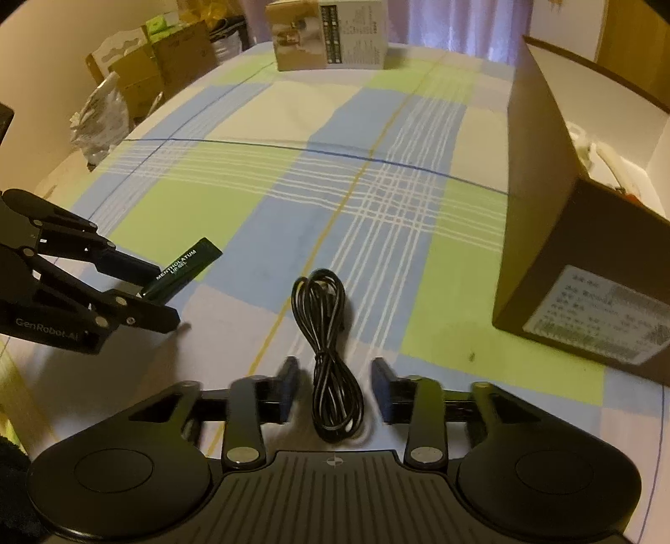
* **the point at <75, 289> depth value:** 11.5 cm
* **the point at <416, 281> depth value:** 20.2 cm
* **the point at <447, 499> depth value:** 4.3 cm
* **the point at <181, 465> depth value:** 4.9 cm
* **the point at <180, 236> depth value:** 24.6 cm
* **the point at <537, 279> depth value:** 12.9 cm
